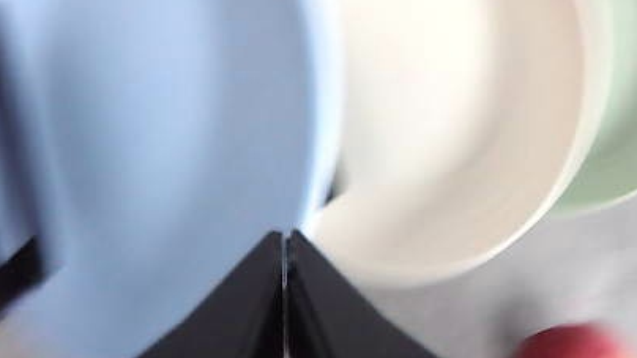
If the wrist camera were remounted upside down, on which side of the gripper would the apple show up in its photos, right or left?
left

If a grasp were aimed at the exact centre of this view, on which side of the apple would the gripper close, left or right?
left

